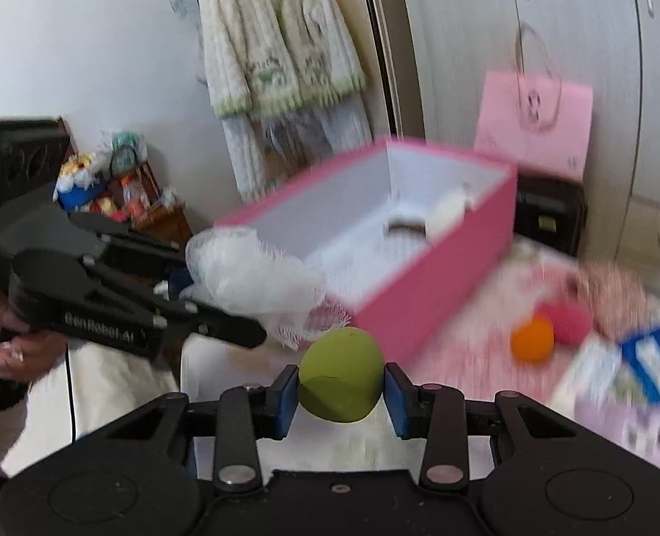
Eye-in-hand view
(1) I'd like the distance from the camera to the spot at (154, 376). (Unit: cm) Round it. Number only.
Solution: 87
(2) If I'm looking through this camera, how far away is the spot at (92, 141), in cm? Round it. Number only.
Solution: 121
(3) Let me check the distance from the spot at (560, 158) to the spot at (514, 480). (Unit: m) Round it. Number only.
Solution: 0.92
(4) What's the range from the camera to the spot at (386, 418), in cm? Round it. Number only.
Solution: 27
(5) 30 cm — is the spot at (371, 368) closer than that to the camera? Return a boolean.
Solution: true
